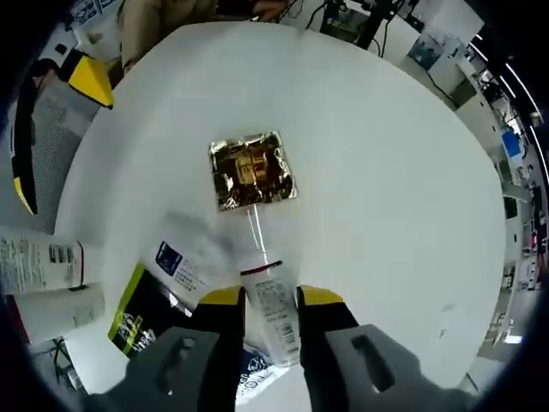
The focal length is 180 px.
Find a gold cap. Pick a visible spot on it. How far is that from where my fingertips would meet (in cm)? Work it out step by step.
Where the fingertips would meet: at (288, 279), depth ≈ 12.8 cm
Gold cap: at (252, 170), depth ≈ 14.3 cm
Ahead = object depth − fingertip depth = 14.3 − 12.8 = 1.5 cm
Right of the fingertips ≈ -2.8 cm
Down from the fingertips ≈ -8.4 cm
Straight-line distance = √(ahead² + right² + down²) = √(1.5² + (-2.8)² + (-8.4)²) = 9.0 cm
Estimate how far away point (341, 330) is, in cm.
5.8
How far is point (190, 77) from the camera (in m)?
0.164
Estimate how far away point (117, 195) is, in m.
0.128
